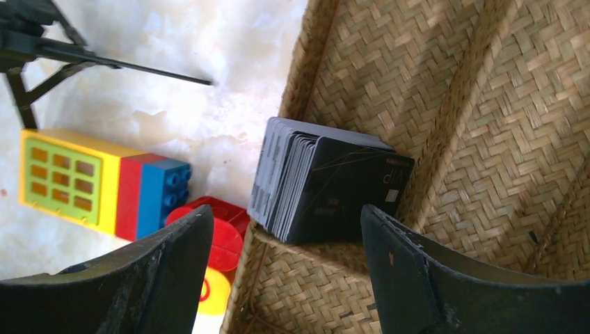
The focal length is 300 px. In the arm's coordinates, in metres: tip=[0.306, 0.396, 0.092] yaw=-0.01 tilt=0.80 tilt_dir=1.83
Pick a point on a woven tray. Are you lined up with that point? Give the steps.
Woven tray: pixel (453, 76)
Where the gripper would land, going straight down: (288, 209)
Gap right in the image ≈ 0.087 m
Gap up in the image ≈ 0.074 m
Image right, in the arm's axes = (cos(yaw), sin(yaw)) = (cos(-0.01), sin(-0.01)) = (1.000, -0.010)
Image up, in the arm's axes = (-sin(yaw), cos(yaw)) = (0.010, 1.000)
Move = gap right × image right + gap up × image up = 0.087 × (1.000, -0.010) + 0.074 × (0.010, 1.000) = (0.088, 0.073) m
New position = tip + move = (0.306, 0.396) + (0.088, 0.073) = (0.394, 0.469) m
Length of the move = √(0.088² + 0.073²) = 0.114 m
Lined up (within 0.02 m)? 0.114 ≥ 0.02, so no
